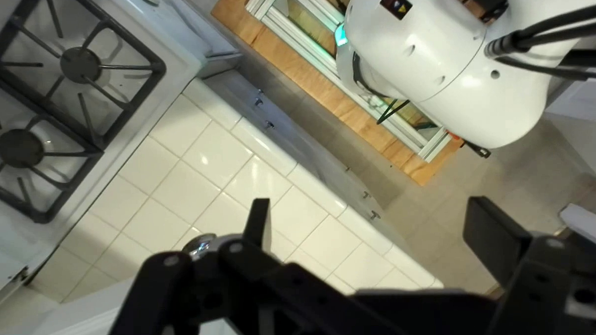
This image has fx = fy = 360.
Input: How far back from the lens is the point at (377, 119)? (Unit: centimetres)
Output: ~76.2 cm
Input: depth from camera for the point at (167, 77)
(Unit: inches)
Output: ~29.0 in
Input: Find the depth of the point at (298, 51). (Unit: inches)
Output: ~29.0 in
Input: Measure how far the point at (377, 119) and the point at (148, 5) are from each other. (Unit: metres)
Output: ~0.528 m
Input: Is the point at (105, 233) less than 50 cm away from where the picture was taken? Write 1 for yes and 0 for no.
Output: 0
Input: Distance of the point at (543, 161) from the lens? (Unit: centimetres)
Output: ~181.8 cm
